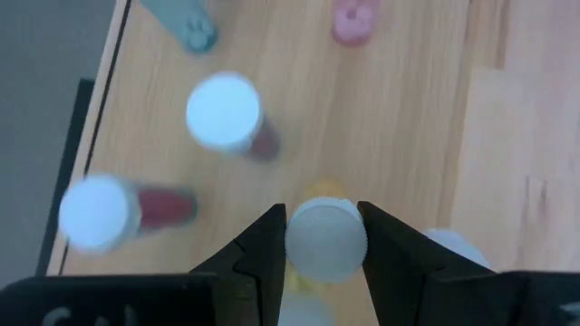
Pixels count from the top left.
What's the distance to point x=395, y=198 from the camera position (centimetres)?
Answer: about 15.2 cm
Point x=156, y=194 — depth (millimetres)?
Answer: about 125 mm
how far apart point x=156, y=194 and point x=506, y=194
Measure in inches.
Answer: about 8.2 in
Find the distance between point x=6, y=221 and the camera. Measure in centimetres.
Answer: about 109.4 cm
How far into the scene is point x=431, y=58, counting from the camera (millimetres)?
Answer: about 158 mm
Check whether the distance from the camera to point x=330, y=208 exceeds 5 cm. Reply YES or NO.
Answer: YES
